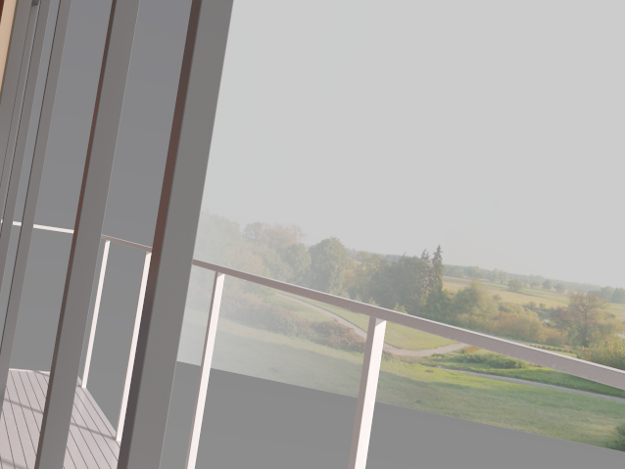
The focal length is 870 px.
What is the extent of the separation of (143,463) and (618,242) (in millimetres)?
21052

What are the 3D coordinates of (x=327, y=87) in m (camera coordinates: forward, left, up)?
(22.98, -0.40, 3.91)

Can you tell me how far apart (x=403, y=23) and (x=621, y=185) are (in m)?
6.83

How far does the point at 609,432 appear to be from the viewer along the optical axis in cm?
2048

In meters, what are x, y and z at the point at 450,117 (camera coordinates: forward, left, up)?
(21.98, -3.49, 2.99)

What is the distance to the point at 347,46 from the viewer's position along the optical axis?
2288 centimetres

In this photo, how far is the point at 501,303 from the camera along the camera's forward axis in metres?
21.4

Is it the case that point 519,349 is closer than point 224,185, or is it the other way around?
point 519,349

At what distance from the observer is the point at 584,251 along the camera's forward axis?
20869 mm

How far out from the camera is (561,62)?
21262mm

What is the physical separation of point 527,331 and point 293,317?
5.94 meters

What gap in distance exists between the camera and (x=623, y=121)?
20776 mm

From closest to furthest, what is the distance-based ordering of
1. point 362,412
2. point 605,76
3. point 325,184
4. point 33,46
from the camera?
point 362,412, point 33,46, point 605,76, point 325,184

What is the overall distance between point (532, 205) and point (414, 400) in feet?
18.5

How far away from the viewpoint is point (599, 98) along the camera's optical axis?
825 inches

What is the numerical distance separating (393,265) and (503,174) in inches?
140

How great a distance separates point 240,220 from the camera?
23463 mm

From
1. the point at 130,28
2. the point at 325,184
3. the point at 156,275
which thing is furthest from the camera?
the point at 325,184

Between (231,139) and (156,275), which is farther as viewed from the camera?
(231,139)

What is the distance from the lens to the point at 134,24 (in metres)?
1.35

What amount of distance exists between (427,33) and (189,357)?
421 inches

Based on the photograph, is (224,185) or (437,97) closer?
(437,97)

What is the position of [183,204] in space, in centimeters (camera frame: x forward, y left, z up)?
(96, 14, 3)
